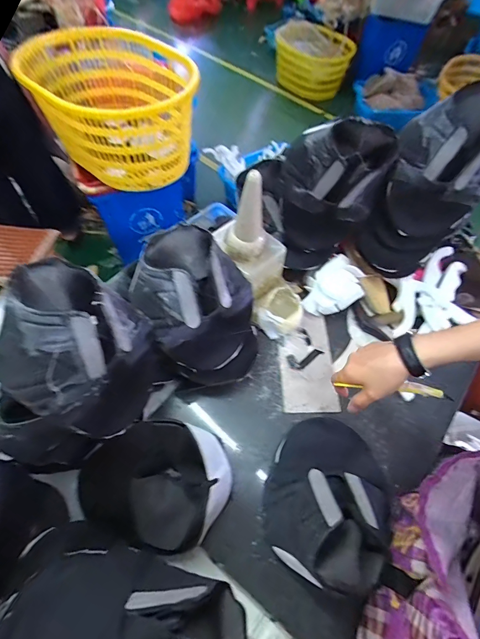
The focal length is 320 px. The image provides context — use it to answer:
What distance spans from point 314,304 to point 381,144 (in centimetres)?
26.9

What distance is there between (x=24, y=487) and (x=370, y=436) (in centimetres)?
49.0

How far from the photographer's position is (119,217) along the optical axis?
52.92 inches

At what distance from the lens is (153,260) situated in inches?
17.38

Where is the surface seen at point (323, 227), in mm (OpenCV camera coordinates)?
(151, -164, 590)

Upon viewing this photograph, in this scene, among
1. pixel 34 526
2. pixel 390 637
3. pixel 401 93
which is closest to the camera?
pixel 390 637

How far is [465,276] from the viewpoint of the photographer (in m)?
0.67

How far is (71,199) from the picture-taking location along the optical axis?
159.3 cm

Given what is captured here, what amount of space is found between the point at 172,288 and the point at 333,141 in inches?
12.30

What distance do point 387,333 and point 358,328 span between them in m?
0.05

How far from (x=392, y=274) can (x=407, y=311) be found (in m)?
0.07

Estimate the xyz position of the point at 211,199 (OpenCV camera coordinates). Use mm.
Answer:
(-165, -696, 1894)

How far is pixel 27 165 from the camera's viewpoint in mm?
1360

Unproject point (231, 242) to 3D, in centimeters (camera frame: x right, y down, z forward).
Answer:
(-1.4, -12.4, 52.7)

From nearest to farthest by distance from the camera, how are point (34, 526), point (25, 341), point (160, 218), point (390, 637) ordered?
point (25, 341) < point (390, 637) < point (34, 526) < point (160, 218)

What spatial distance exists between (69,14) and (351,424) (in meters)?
2.17

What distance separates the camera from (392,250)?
60.3 centimetres

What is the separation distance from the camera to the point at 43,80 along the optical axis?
1128 millimetres

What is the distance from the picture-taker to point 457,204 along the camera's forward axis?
0.54 meters

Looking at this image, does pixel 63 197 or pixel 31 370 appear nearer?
pixel 31 370

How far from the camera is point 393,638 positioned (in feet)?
1.13

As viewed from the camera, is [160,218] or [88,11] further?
[88,11]

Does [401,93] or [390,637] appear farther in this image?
[401,93]
